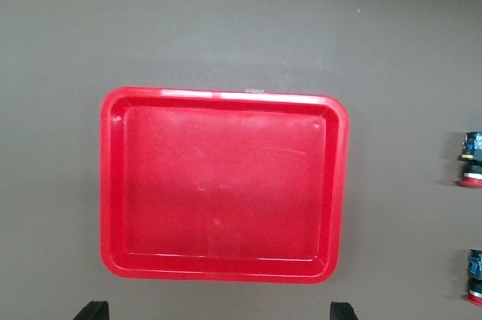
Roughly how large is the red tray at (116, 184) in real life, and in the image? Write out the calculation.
Physical span ~ 33.1 cm
Opposite edges: (100, 180), (342, 191)
Span in pixels = sqrt((342 - 100)**2 + (191 - 180)**2) = 242 px
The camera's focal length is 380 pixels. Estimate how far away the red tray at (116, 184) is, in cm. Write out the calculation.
Depth = focal length * physical span / span in pixels = 380 * 33.1 / 242 = 52.0 cm
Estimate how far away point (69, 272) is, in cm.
54.9
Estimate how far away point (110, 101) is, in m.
0.49
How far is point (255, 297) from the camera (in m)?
0.56
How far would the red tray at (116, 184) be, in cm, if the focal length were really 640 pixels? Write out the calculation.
Depth = focal length * physical span / span in pixels = 640 * 33.1 / 242 = 87.5 cm
